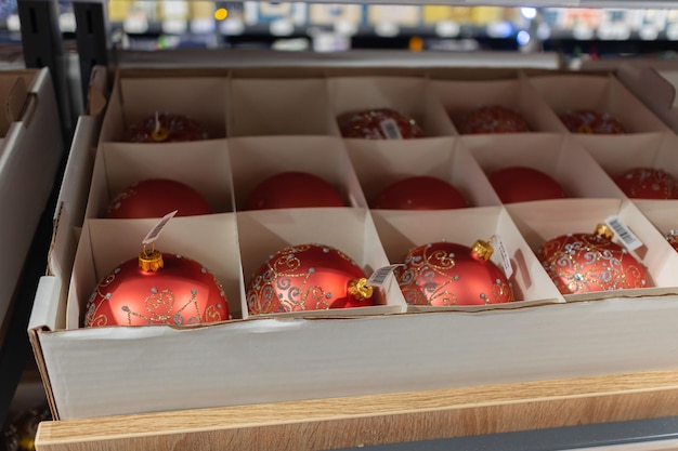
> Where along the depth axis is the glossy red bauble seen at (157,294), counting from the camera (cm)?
61.2
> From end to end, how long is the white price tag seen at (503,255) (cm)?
2.8
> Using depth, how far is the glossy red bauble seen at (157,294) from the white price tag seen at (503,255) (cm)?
21.2
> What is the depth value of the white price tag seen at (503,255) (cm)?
66.7
